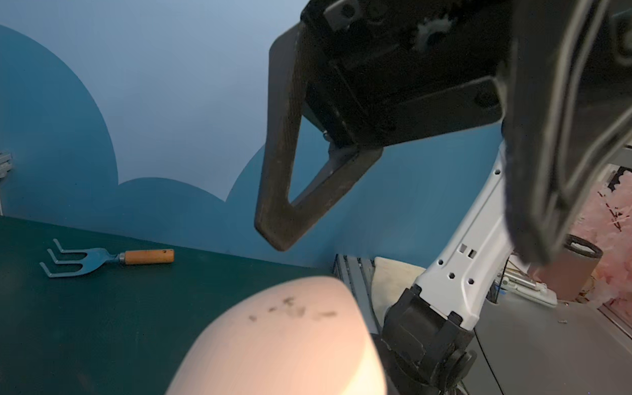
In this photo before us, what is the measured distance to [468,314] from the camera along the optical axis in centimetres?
37.7

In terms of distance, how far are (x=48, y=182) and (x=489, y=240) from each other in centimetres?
74.2

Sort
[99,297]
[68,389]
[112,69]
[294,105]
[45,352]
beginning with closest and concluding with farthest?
1. [294,105]
2. [68,389]
3. [45,352]
4. [99,297]
5. [112,69]

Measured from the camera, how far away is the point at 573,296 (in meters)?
0.787

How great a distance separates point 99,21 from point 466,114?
607 mm

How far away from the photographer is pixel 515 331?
0.655 meters

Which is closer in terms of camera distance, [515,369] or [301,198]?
[301,198]

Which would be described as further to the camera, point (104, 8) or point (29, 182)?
point (29, 182)

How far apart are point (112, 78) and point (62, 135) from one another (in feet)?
0.480

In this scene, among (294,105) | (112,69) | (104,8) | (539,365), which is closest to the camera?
(294,105)

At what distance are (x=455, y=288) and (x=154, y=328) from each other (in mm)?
387

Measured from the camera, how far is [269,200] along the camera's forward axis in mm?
108

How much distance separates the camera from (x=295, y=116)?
0.117m

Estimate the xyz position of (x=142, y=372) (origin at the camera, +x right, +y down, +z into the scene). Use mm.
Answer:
(-213, 198, 394)

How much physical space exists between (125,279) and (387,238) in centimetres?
50.3

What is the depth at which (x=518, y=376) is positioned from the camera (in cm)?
55.9

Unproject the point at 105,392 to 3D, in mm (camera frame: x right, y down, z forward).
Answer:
(-240, 206, 361)

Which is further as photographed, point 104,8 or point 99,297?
point 104,8

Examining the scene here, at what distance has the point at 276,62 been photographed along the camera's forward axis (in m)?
0.128

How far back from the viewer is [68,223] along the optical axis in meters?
0.644

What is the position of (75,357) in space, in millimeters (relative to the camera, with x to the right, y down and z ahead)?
(-296, 182, 386)

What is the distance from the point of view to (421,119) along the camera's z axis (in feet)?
0.484

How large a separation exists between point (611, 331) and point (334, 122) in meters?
0.867
